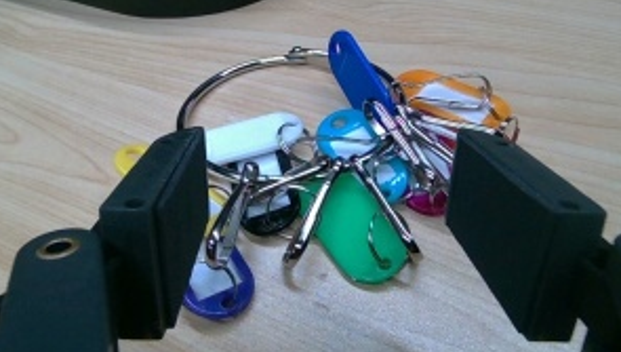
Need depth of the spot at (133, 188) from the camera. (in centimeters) 7.4
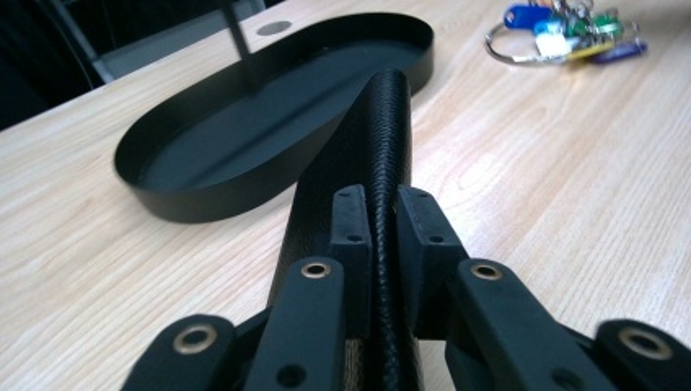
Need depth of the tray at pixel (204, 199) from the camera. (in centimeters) 22.2
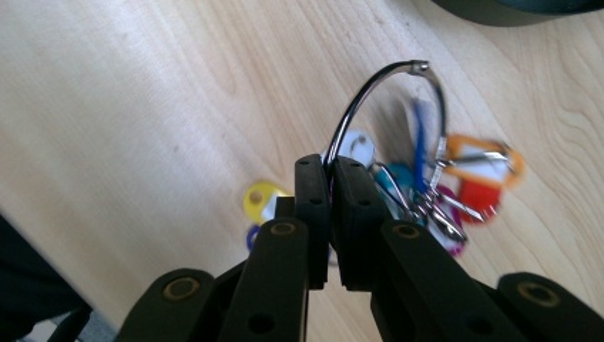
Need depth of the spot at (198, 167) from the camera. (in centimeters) 16.0
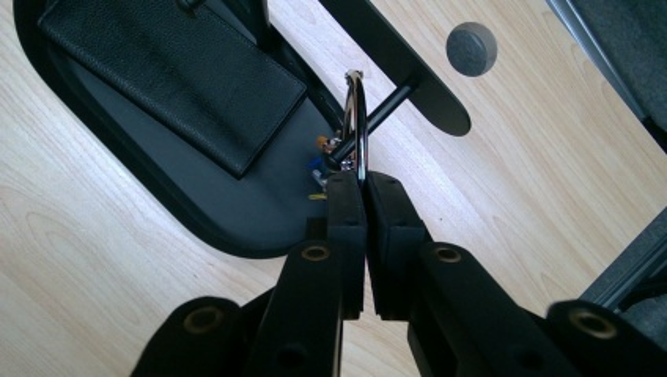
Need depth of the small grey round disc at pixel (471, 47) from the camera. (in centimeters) 31.3
